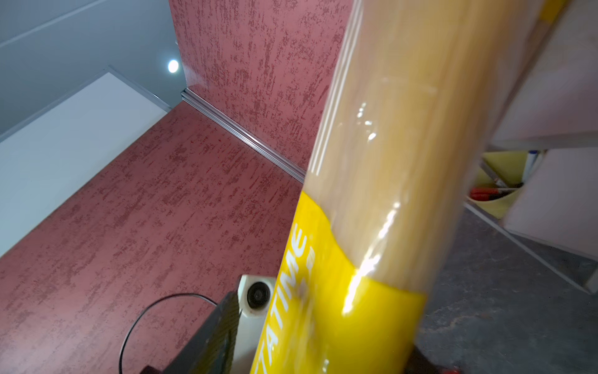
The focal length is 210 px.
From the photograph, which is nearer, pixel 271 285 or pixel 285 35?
pixel 271 285

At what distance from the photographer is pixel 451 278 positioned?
0.48m

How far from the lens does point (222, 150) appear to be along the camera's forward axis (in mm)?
807

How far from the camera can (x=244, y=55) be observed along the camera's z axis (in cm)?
56.2

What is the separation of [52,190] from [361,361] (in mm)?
913

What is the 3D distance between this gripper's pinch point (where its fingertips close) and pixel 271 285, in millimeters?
111

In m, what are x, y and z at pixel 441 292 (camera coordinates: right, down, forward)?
(0.337, 0.239, 0.484)

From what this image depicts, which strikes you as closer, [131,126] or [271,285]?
[271,285]

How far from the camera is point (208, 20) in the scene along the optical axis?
53.7cm

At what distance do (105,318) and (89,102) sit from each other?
65.7 cm

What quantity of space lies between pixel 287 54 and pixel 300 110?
0.15 metres

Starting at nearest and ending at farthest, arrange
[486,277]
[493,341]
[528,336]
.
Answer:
[528,336] → [493,341] → [486,277]

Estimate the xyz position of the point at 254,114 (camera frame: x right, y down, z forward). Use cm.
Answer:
(-14.2, -21.8, 73.1)

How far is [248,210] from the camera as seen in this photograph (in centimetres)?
75.4

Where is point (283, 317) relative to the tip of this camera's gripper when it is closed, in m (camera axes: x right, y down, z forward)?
(-0.005, 0.009, 0.004)

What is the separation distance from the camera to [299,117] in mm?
641

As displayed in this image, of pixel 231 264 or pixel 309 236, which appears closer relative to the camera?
pixel 309 236

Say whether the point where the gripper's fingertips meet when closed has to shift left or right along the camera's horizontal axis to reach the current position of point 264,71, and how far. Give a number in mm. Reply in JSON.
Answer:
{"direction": "left", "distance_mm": 82}

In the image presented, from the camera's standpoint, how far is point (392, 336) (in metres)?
0.06

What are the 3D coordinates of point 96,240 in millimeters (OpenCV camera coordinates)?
(-563, 156, 595)

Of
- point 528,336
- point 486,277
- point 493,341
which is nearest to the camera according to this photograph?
point 528,336

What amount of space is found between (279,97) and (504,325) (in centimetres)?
66.1

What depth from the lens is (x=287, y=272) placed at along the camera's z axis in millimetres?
100

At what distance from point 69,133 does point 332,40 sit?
0.85 m

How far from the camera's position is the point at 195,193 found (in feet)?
2.36

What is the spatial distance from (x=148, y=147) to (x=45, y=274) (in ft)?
1.33

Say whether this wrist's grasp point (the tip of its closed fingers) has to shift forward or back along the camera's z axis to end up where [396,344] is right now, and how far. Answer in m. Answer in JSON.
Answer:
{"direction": "back", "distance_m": 0.037}
